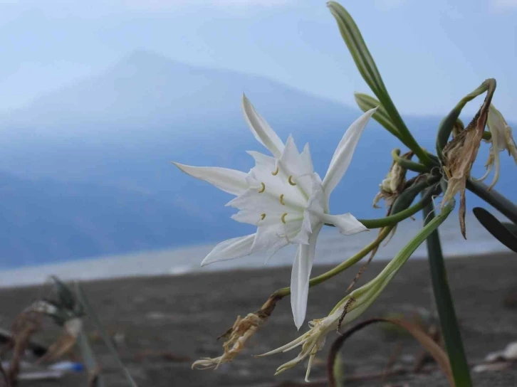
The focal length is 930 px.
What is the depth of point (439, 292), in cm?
44.1
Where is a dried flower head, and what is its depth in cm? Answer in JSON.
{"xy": [463, 161], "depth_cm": 41.6}
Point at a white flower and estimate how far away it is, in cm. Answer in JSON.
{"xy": [283, 200], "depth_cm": 40.1}
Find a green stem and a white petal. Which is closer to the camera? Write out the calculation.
Green stem: pixel (446, 306), depth ≈ 43.7 cm
White petal: pixel (302, 278), depth ≈ 38.7 cm
Comparison: 38.7 < 43.7
Closer: white petal
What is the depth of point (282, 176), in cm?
40.0
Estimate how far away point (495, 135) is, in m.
0.448
